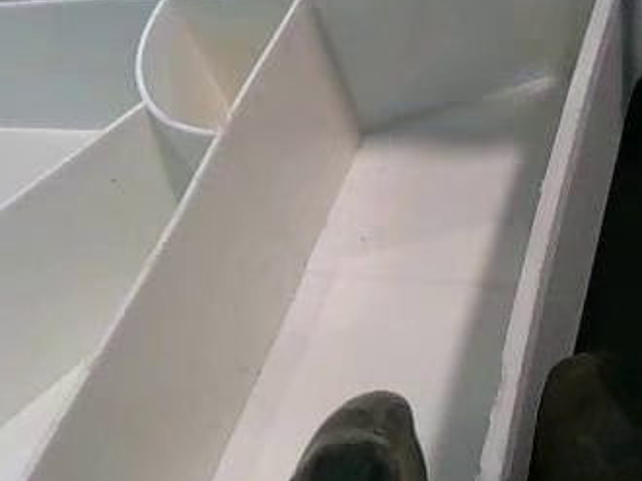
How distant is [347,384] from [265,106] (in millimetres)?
59

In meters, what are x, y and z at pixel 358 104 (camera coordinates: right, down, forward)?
(0.009, -0.032, 0.194)

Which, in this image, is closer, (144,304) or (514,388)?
(514,388)

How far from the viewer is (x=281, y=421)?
146mm

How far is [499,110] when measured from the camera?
184 millimetres

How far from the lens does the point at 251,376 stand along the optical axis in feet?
0.507

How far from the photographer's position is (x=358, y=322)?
0.158 m

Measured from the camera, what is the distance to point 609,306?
133 mm

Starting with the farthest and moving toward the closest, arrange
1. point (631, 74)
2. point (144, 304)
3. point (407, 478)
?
point (631, 74) > point (144, 304) > point (407, 478)

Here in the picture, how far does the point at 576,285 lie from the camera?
0.122 meters

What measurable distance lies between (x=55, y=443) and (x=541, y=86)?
0.127 metres

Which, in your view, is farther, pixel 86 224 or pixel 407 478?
pixel 86 224

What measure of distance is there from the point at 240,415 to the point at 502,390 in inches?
2.98

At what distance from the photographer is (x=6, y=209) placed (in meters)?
0.161

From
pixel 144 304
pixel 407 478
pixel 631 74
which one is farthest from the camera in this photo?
pixel 631 74

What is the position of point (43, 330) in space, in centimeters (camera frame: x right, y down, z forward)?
(-5.7, 1.9, 17.0)

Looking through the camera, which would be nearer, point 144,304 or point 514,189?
point 144,304

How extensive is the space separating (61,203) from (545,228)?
0.105 metres

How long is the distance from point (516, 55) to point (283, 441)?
0.098 metres

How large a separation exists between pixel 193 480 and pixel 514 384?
0.237 ft

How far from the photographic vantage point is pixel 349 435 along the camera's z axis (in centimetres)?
8.0

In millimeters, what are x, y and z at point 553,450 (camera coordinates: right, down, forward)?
(24, 22, 79)

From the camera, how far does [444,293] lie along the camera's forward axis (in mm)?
155
